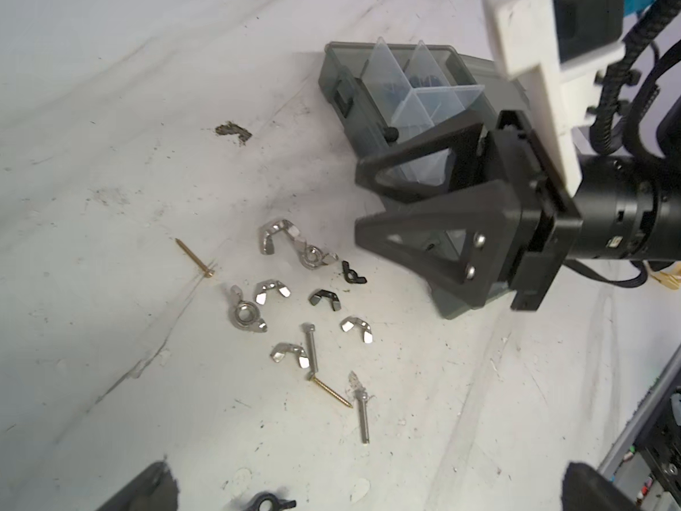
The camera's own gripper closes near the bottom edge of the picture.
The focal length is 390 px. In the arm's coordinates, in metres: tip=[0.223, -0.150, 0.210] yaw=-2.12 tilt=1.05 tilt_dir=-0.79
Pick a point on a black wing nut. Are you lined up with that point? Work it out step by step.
Black wing nut: pixel (266, 507)
Going straight down, the gripper lands at: (253, 506)
Gap right in the image ≈ 0.010 m
Gap up in the image ≈ -0.001 m
Image right, in the arm's axes = (cos(yaw), sin(yaw)) = (cos(-2.12), sin(-2.12)) = (-0.522, -0.853)
Image up, in the arm's axes = (-sin(yaw), cos(yaw)) = (0.853, -0.522)
Move = gap right · image right + gap up · image up = 0.010 · (-0.522, -0.853) + (-0.001) · (0.853, -0.522) = (-0.006, -0.008) m
Goal = tip + move = (0.223, -0.150) + (-0.006, -0.008) = (0.217, -0.158) m
Distance to move = √((-0.006)² + (-0.008)²) = 0.010 m
Lined up (within 0.02 m)? 0.010 < 0.02, so yes
